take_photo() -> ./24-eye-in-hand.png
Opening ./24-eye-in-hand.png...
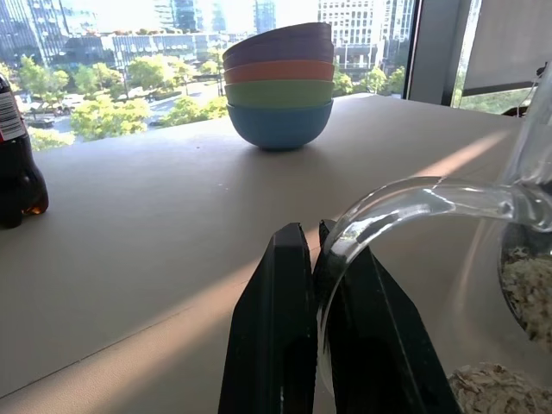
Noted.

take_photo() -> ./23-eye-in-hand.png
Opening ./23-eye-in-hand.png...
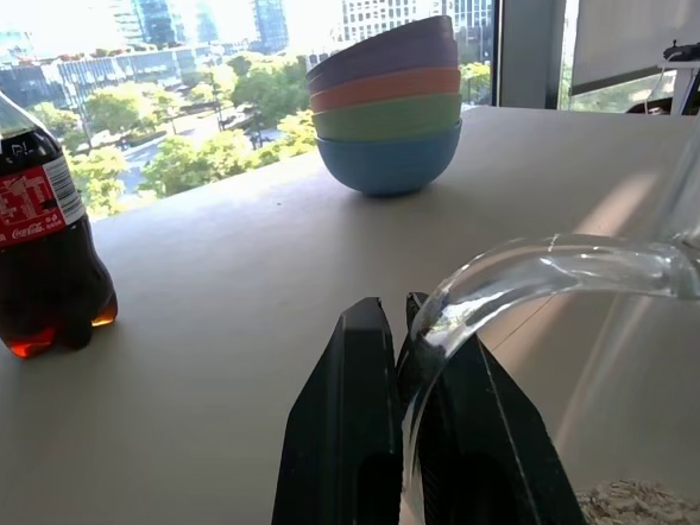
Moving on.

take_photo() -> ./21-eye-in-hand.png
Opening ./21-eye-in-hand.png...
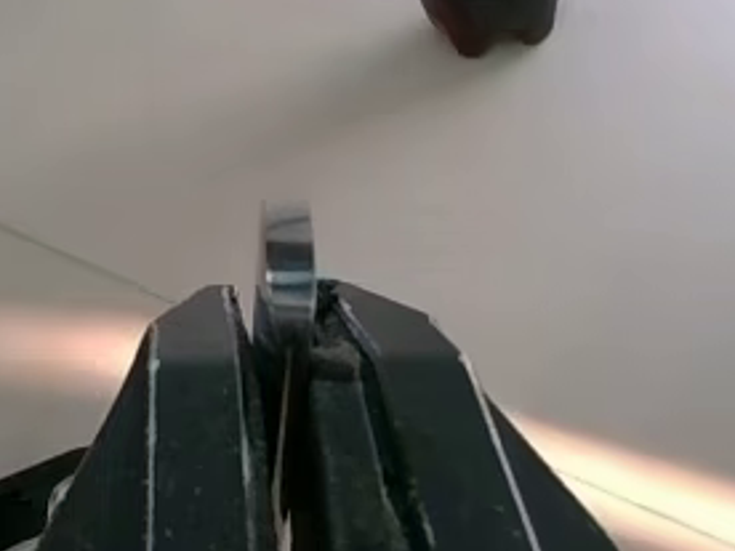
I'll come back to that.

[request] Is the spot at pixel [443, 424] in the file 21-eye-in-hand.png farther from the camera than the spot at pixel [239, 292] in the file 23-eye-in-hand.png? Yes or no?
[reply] no
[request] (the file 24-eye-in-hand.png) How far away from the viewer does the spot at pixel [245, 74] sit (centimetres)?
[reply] 33.8 cm
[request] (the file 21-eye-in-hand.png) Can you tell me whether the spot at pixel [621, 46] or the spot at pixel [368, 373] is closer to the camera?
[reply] the spot at pixel [368, 373]
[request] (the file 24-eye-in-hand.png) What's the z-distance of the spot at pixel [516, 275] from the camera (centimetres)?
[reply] 15.9 cm
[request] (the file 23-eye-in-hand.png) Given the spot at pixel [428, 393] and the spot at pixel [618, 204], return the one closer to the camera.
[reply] the spot at pixel [428, 393]
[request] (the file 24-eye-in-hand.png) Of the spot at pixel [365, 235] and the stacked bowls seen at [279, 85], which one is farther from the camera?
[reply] the stacked bowls seen at [279, 85]
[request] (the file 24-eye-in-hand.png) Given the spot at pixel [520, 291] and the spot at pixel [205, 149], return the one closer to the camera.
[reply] the spot at pixel [520, 291]
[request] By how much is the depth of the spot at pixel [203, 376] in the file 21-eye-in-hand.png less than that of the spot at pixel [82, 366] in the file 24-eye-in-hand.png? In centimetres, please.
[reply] 6.3 cm
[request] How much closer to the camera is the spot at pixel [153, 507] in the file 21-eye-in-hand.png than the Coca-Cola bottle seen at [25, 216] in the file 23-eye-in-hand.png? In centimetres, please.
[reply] 13.7 cm
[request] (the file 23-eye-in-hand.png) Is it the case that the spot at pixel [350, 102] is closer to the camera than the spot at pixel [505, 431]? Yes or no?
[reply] no
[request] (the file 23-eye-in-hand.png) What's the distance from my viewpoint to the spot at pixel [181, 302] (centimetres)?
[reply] 26.1 cm
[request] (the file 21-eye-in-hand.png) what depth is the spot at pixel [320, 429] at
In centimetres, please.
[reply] 7.2 cm
